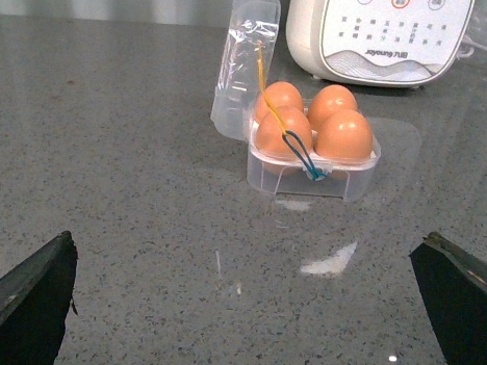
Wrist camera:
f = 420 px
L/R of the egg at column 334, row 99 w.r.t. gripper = right
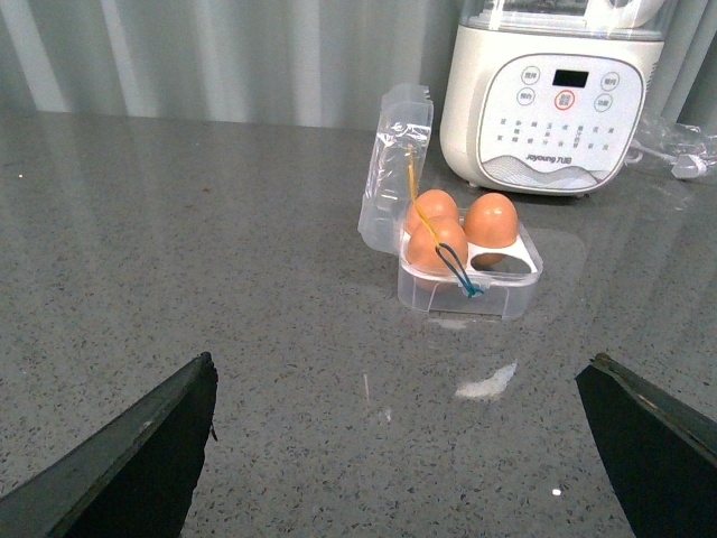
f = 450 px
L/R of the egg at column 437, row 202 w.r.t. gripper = right
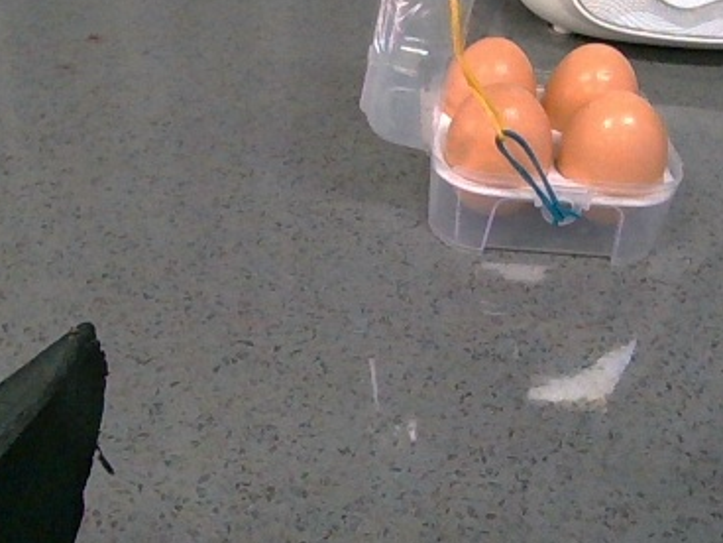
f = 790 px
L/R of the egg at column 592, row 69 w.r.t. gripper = right
